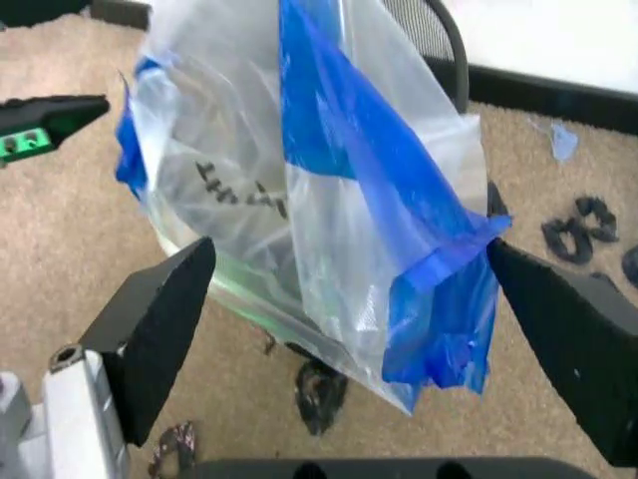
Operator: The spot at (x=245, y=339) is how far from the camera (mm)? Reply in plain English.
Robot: It's 434 millimetres away.
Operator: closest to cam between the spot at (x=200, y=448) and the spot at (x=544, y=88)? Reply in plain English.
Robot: The spot at (x=200, y=448) is the nearer one.
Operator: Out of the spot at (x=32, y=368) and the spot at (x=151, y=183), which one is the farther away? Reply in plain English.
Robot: That would be the spot at (x=32, y=368).
